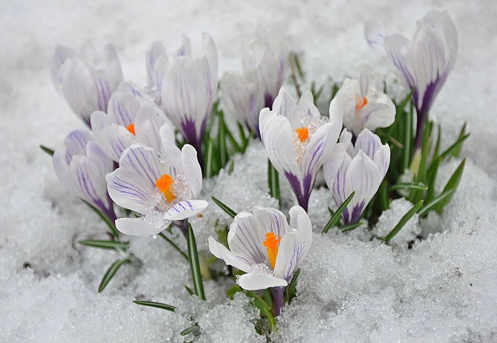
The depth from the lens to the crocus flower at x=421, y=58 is 14.8 in.
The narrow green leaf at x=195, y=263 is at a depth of 13.9 in.
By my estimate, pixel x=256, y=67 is 15.9 in from the camera.
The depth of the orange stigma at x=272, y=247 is 12.2 in.
